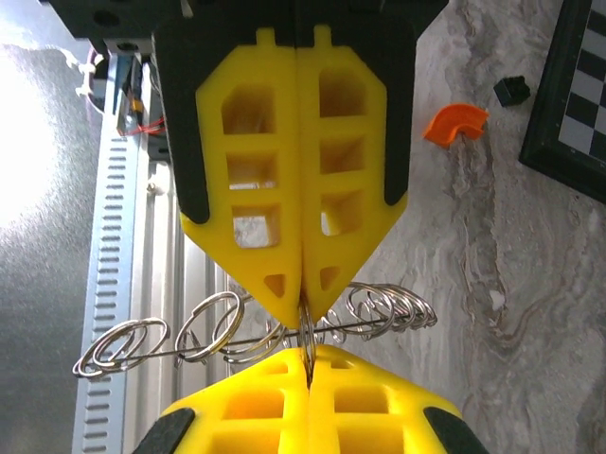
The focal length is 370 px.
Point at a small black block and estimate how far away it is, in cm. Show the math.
Position in the image: (512, 90)
Edges: (505, 77), (519, 104)
Size in the image = √((519 - 505)² + (104 - 77)²) = 30 px
Physical size ≈ 4.0 cm
Distance from the camera = focal length × physical size / size in the image = 370 × 4.0 / 30 = 49.3 cm
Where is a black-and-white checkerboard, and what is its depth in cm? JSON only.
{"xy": [583, 123], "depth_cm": 44.8}
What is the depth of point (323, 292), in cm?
8.7
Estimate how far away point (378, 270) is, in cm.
39.5
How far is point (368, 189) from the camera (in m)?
0.083
